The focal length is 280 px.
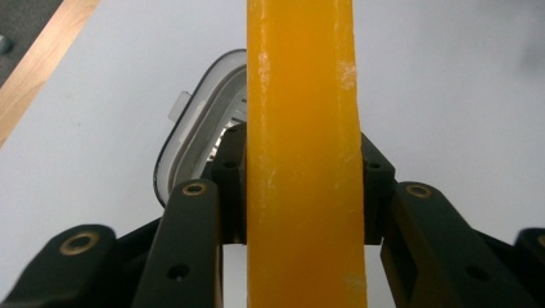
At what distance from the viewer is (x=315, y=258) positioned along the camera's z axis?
68 mm

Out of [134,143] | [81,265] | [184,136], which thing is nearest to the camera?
[81,265]

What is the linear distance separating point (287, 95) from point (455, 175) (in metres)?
0.203

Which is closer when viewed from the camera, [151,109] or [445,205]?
[445,205]

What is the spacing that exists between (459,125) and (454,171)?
0.127 ft

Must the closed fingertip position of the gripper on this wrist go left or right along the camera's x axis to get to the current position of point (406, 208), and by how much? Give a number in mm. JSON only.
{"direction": "right", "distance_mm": 28}

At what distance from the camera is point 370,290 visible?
20.1 centimetres

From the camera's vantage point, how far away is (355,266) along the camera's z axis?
0.069 meters

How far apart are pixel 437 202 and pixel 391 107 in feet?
0.585

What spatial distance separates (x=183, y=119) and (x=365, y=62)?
0.163m

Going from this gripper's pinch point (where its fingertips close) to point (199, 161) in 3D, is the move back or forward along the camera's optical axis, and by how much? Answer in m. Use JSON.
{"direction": "forward", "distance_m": 0.094}

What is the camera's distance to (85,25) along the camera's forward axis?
275 millimetres

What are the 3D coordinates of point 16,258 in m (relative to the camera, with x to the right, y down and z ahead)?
(-0.207, 0.084, 0.224)

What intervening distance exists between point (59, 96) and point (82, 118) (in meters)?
0.035

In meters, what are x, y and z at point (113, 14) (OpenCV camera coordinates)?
(-0.158, -0.139, 0.275)

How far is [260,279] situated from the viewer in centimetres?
6.7

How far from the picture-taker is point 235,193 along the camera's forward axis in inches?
3.08

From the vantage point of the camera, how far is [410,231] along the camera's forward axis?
0.208 feet

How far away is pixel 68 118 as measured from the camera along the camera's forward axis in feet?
0.824

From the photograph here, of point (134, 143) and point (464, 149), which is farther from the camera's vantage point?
point (134, 143)

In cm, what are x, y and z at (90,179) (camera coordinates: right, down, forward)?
(-15.5, 2.1, 23.6)

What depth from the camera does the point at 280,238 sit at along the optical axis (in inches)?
2.66

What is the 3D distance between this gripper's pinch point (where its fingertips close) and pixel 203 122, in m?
0.099

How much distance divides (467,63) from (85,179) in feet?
1.114

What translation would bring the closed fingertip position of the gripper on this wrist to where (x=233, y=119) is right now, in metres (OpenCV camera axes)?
(-0.034, -0.021, 0.101)

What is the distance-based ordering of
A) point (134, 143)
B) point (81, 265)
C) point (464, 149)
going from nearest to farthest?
1. point (81, 265)
2. point (464, 149)
3. point (134, 143)

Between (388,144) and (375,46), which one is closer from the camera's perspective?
(388,144)
